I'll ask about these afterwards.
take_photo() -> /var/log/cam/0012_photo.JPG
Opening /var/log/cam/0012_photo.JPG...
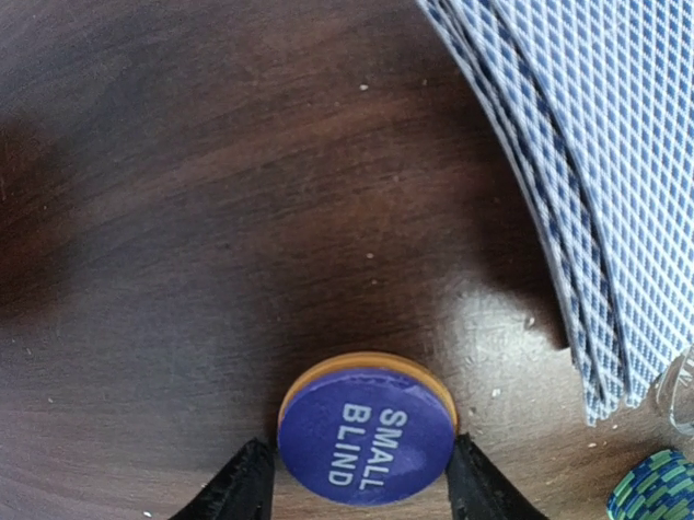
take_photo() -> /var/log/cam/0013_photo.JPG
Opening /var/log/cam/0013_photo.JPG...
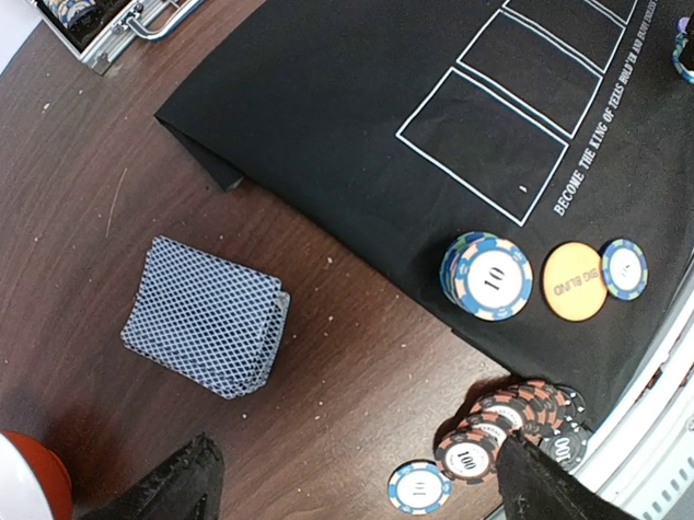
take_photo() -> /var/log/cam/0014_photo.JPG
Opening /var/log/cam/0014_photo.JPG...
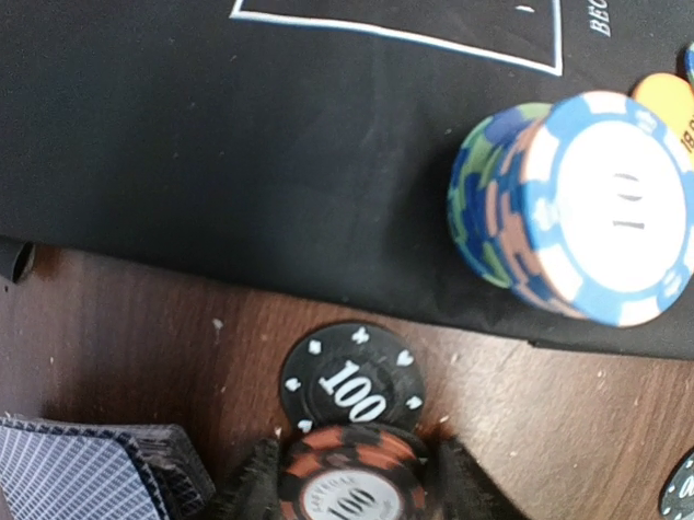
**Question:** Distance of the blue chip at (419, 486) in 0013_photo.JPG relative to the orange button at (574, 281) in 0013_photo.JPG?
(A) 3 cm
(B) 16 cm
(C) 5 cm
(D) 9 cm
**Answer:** B

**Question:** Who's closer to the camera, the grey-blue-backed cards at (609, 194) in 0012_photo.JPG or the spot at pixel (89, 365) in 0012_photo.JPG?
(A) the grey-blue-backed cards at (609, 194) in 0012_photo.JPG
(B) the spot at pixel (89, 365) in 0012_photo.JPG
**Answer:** A

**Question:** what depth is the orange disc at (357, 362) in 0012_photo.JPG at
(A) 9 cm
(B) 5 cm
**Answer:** A

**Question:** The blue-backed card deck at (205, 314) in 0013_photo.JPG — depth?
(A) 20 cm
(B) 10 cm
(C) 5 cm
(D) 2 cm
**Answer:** A

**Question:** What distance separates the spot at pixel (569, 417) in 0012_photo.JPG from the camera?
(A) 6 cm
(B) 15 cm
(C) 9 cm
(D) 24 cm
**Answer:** C

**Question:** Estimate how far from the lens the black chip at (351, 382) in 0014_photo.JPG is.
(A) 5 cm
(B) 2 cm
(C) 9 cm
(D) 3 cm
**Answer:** C

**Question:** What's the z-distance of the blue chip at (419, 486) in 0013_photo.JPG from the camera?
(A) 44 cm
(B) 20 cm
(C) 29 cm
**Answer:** B

